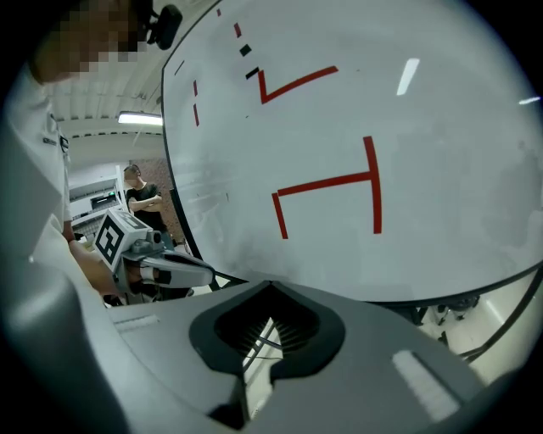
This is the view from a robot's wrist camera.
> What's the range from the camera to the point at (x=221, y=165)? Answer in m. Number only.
0.237
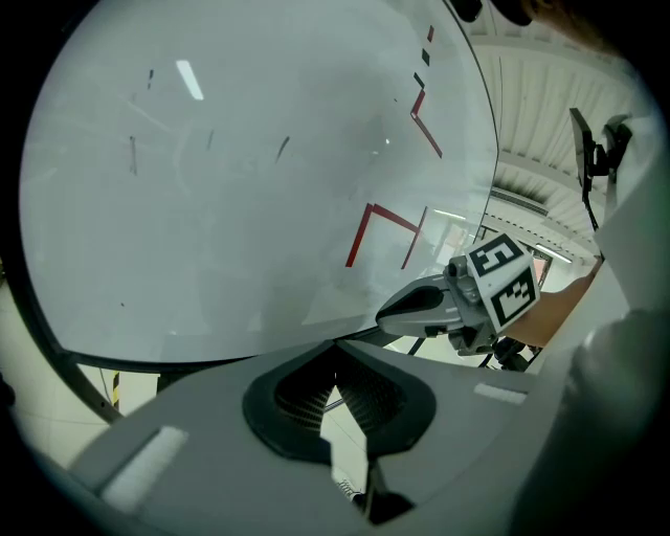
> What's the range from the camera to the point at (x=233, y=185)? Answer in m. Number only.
0.096
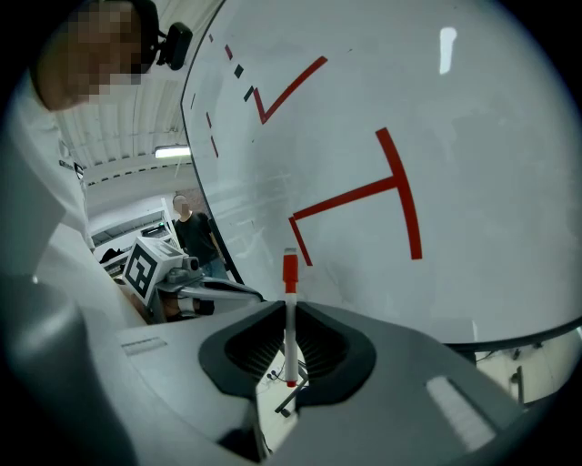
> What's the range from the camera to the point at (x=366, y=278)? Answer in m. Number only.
0.150
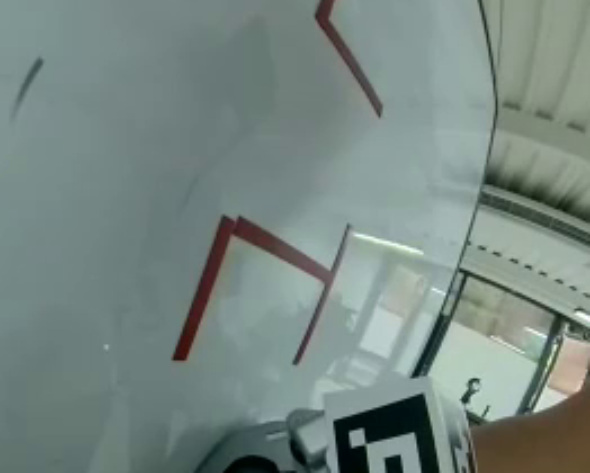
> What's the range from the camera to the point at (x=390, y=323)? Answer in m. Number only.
0.512
